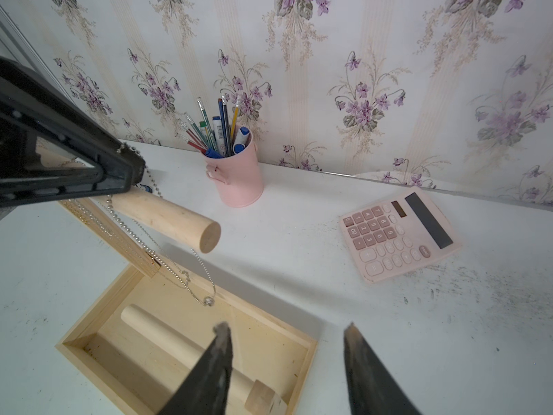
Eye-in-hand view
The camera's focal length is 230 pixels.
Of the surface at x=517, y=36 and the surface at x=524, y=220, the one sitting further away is the surface at x=524, y=220.
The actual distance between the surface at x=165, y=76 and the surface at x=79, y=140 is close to 46 cm.
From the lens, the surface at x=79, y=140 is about 11 cm away.
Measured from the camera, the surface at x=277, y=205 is 45 cm away.
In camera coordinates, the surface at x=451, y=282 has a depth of 33 cm.
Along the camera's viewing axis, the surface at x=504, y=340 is 28 cm out.
